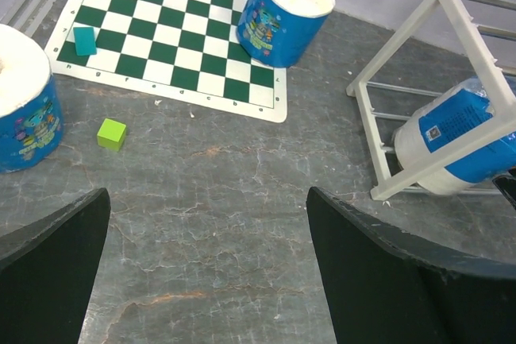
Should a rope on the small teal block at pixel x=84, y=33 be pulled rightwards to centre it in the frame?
Yes
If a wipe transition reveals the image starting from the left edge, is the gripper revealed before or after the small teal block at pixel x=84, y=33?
After
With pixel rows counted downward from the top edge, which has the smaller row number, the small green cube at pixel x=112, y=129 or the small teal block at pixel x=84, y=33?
The small teal block
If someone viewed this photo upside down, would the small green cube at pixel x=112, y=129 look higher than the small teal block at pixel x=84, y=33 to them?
Yes
